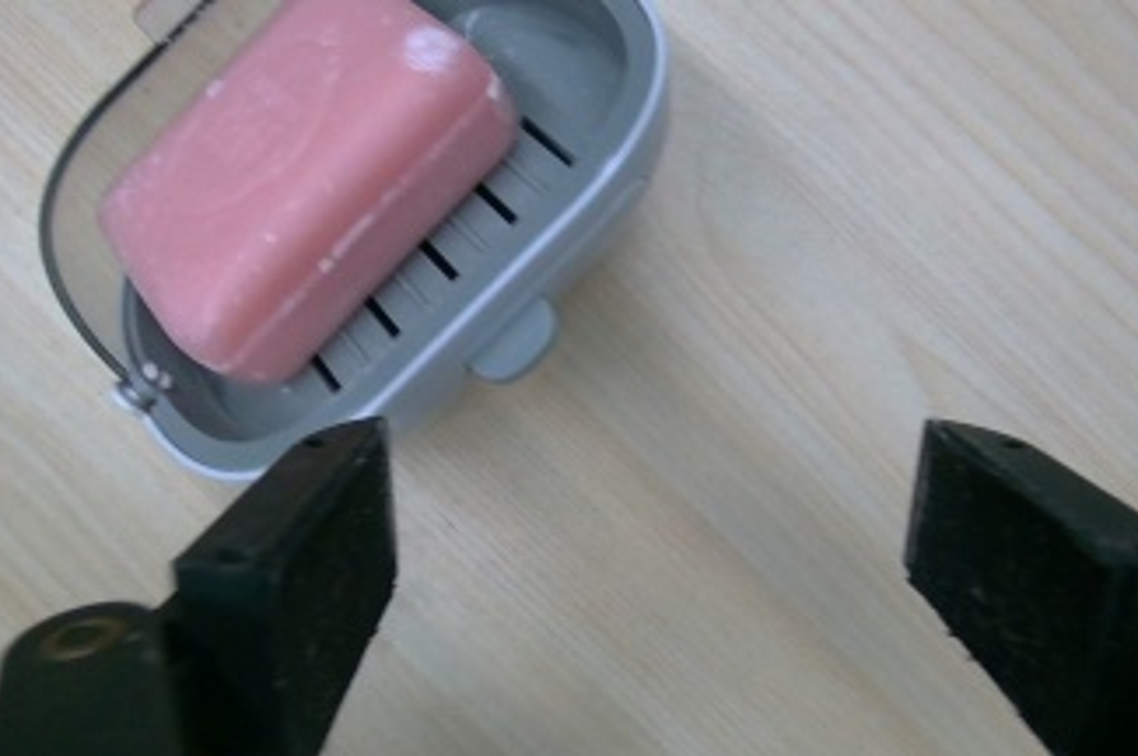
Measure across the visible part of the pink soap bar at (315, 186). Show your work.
Actual size ≈ 5.1 cm
Edges: (210, 84), (396, 264)
Size in the image = √((396 - 210)² + (264 - 84)²) = 259 px
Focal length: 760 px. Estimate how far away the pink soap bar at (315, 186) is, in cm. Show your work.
Depth = focal length · actual size / size in the image = 760 · 5.1 / 259 = 15.0 cm
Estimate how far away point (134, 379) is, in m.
0.157
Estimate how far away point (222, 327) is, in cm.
14.4
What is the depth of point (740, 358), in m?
0.198
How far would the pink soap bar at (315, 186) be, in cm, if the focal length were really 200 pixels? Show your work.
Depth = focal length · actual size / size in the image = 200 · 5.1 / 259 = 3.9 cm
